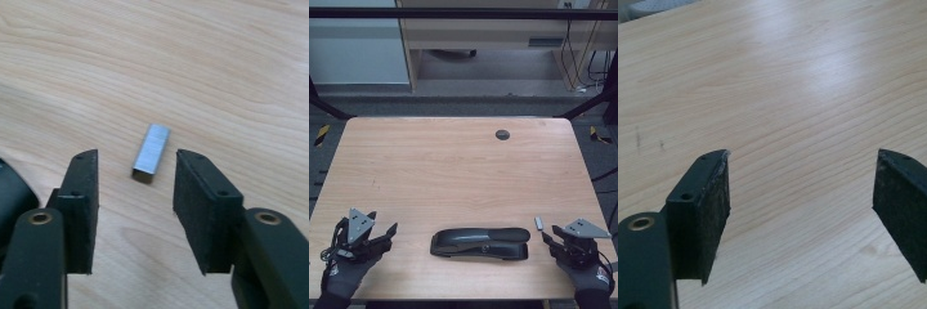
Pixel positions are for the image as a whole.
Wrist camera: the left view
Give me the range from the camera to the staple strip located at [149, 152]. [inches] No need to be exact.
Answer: 6 inches
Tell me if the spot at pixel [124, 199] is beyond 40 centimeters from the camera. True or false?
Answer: false
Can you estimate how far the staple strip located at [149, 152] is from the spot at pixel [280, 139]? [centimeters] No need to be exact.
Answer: 9 centimeters
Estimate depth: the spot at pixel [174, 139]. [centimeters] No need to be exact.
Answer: 18 centimeters
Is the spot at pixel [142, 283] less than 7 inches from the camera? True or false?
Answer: true
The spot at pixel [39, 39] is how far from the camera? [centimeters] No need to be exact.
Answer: 22 centimeters
